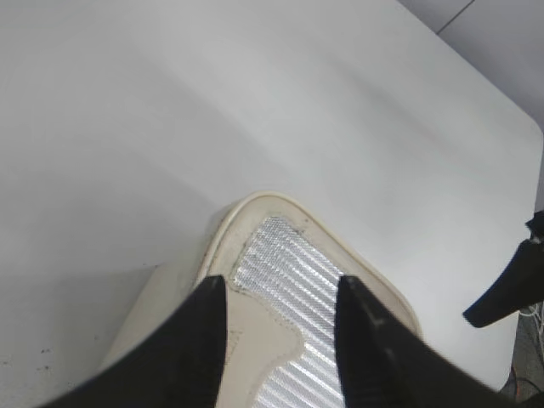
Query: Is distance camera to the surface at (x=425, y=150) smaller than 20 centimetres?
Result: Nope
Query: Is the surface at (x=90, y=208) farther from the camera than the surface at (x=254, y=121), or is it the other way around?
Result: The surface at (x=254, y=121)
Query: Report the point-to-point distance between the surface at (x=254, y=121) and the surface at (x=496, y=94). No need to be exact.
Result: 30 centimetres
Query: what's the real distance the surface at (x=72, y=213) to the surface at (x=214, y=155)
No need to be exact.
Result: 11 centimetres
